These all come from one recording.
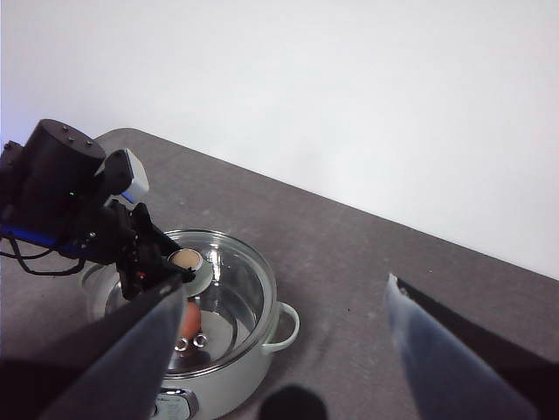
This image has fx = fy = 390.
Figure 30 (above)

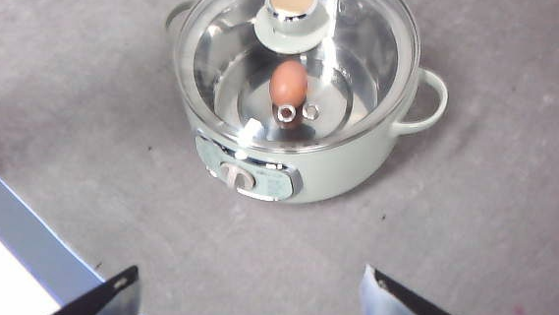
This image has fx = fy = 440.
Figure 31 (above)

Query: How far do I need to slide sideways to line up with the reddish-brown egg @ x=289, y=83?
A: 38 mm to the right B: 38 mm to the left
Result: A
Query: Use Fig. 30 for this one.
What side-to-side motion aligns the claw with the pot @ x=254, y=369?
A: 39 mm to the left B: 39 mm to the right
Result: A
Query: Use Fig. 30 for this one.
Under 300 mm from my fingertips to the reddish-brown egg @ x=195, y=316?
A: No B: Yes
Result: A
